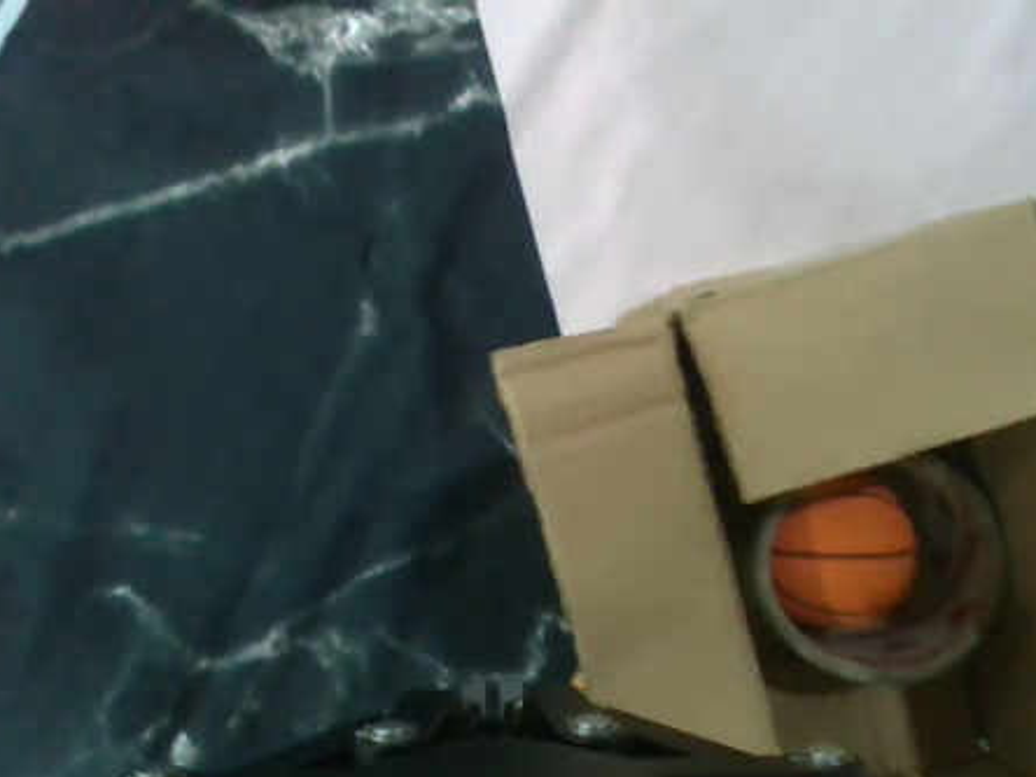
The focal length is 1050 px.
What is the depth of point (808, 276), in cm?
29.4
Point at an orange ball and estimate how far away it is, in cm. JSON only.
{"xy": [843, 563], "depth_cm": 37.6}
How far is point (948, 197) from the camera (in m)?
0.433
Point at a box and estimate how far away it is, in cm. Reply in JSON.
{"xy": [1030, 334], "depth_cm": 29.7}
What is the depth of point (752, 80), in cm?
43.0
